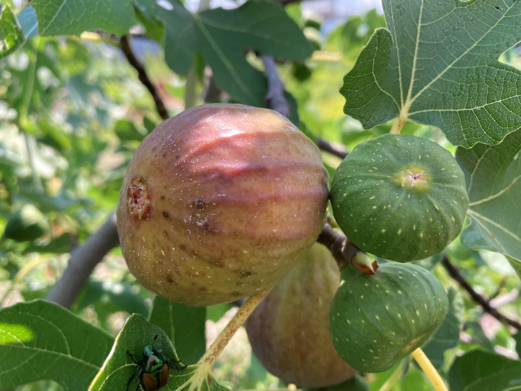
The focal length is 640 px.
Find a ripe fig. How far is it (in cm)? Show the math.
Location: (220, 204)
Opposite edges: (130, 268), (311, 141)
Span in pixels = sqrt((311 - 130)^2 + (268 - 141)^2) = 221 px
Physical span: about 5.0 cm
Depth = focal length * physical span / span in pixels = 640 * 5.0 / 221 = 14.5 cm
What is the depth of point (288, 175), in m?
0.145
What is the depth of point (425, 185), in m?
0.143
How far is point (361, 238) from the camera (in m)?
0.147
